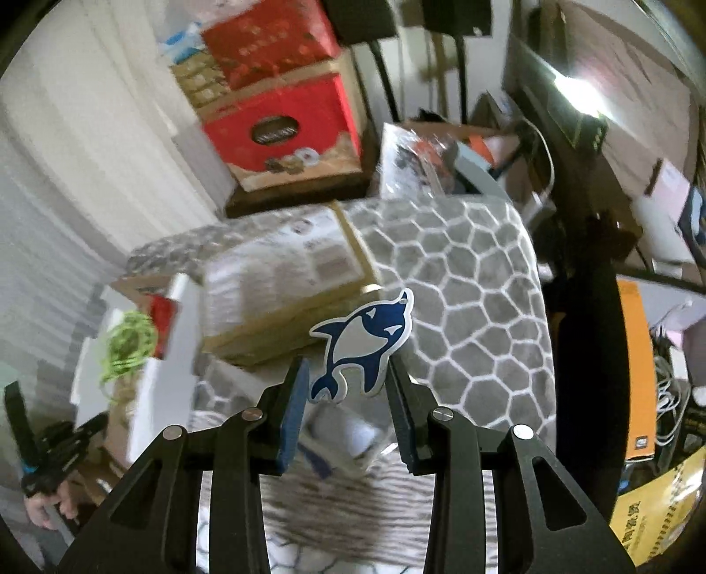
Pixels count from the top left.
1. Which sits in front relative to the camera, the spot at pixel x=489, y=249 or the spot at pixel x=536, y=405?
the spot at pixel x=536, y=405
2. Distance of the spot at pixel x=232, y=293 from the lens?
about 18.7 cm
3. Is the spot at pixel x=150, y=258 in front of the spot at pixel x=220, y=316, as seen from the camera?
no
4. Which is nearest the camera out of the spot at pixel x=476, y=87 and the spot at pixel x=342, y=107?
the spot at pixel x=342, y=107
